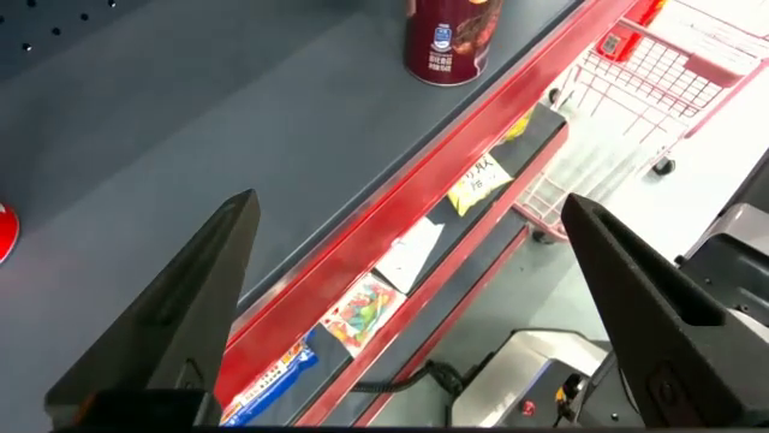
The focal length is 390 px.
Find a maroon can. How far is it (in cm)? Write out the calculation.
Location: (452, 24)
Edges: (406, 42), (489, 42)
Size in the image = 489 - 406 = 83 px
Physical size ≈ 5.9 cm
Depth = focal length * physical size / size in the image = 390 * 5.9 / 83 = 27.7 cm
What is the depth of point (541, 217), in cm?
114.7
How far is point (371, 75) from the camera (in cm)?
30.0
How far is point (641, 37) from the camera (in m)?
0.654
